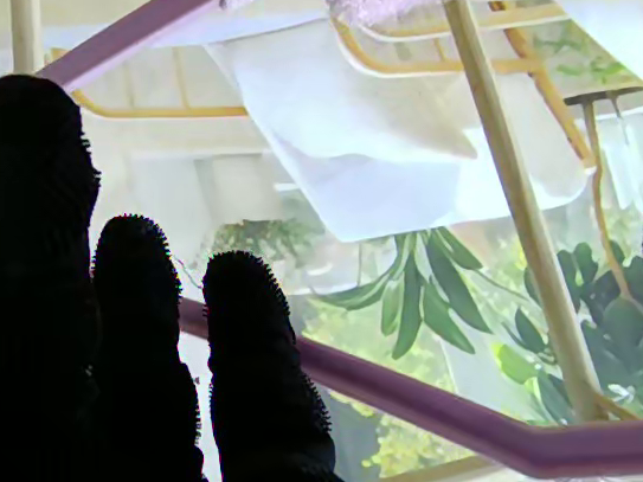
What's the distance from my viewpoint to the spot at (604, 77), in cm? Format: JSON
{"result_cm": 74.7}

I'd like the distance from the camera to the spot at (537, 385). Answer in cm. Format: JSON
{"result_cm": 67.1}

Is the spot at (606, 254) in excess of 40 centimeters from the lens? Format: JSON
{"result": true}

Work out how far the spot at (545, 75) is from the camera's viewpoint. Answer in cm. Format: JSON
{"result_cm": 73.3}

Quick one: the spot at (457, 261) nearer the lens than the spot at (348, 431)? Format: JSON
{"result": false}

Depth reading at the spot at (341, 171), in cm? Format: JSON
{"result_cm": 63.9}

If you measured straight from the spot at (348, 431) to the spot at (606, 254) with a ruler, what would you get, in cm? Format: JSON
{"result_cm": 33.3}

